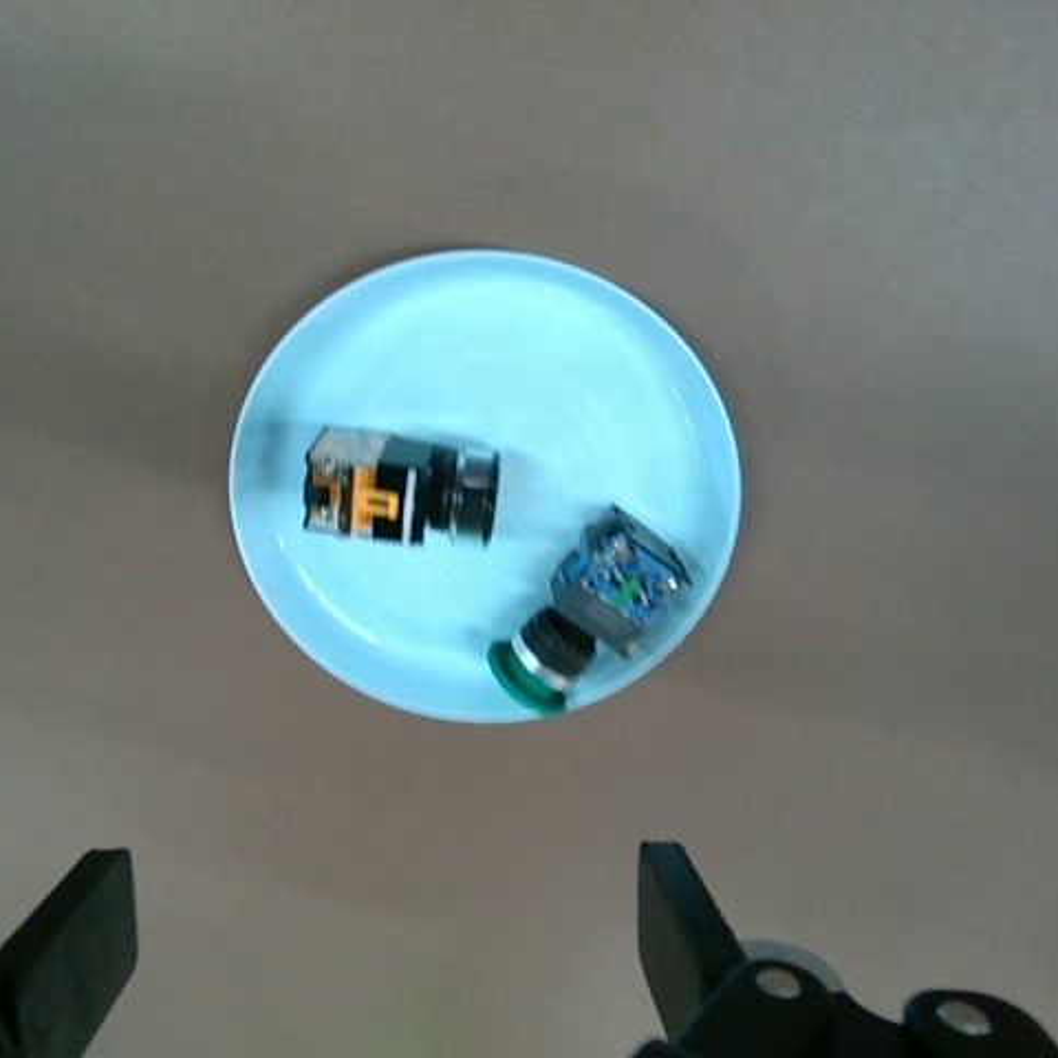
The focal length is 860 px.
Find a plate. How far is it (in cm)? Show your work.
Position in the image: (519, 353)
Endpoints: (230, 486), (739, 486)
Apparent size = 739 - 230 = 509 px
Physical size ~ 18.3 cm
Depth = focal length * physical size / apparent size = 860 * 18.3 / 509 = 30.9 cm
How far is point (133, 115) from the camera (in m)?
0.277
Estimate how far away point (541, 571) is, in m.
0.336
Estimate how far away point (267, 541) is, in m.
0.329
